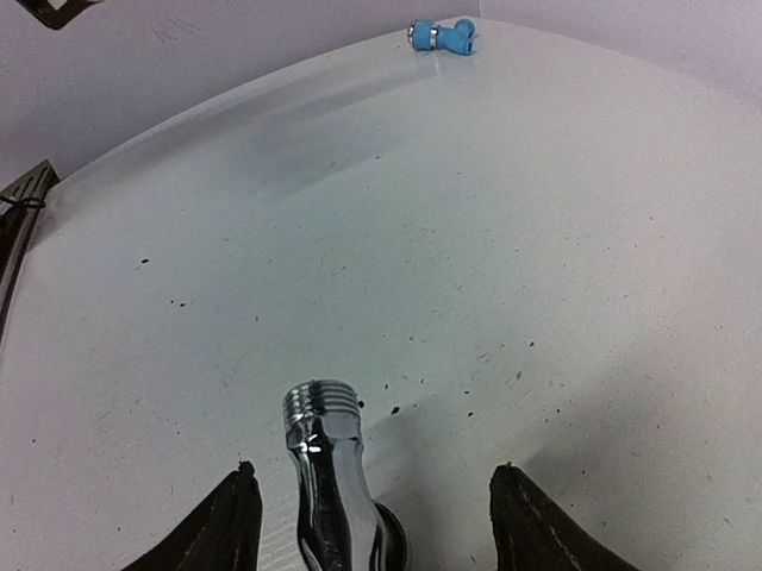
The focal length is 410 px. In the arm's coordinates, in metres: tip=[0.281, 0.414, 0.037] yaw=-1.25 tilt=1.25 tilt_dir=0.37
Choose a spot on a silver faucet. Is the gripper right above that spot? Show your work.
Silver faucet: at (322, 458)
Spot straight below the gripper: (399, 520)
Offset right in the picture ≈ -0.011 m
Offset up in the picture ≈ 0.004 m
Picture right, in the arm's axes = (cos(yaw), sin(yaw)) = (cos(-1.25), sin(-1.25)) = (0.315, -0.949)
Picture up, in the arm's axes = (-sin(yaw), cos(yaw)) = (0.949, 0.315)
Move = offset right · picture right + offset up · picture up = -0.011 · (0.315, -0.949) + 0.004 · (0.949, 0.315) = (0.000, 0.012) m
Target = tip + move = (0.281, 0.414) + (0.000, 0.012) = (0.281, 0.426) m
Length of the move = √(0.000² + 0.012²) = 0.012 m
Lined up (within 0.02 m)? 0.012 < 0.02, so yes
